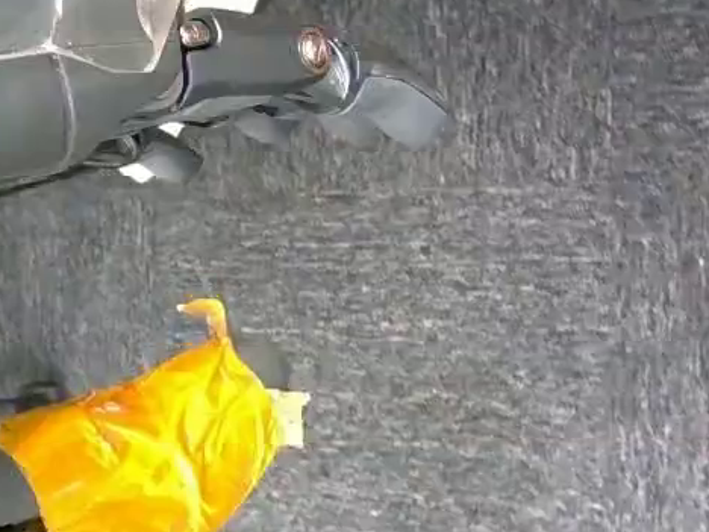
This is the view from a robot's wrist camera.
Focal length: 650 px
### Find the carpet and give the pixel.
(544, 390)

